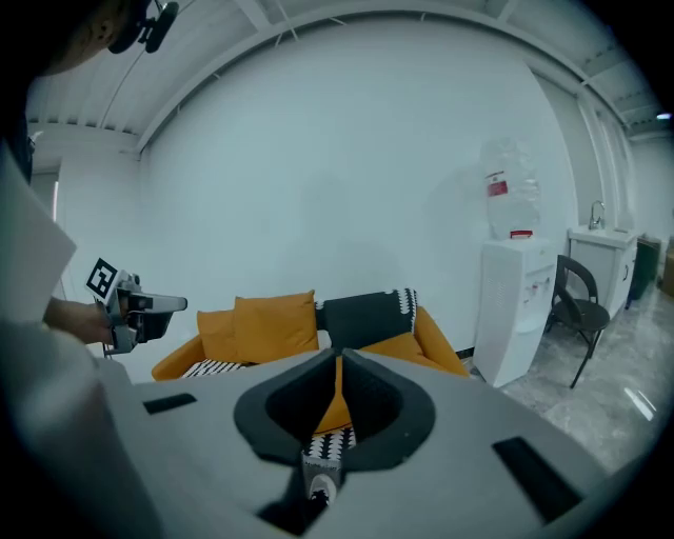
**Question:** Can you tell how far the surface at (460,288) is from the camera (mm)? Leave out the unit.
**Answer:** 770

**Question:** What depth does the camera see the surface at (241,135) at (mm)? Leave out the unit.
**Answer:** 756

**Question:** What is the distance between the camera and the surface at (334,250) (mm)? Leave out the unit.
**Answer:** 844

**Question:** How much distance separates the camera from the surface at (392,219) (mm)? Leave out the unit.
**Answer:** 756

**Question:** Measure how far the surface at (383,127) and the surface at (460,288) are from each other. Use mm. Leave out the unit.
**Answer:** 978

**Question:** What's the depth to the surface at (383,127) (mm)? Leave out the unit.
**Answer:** 641

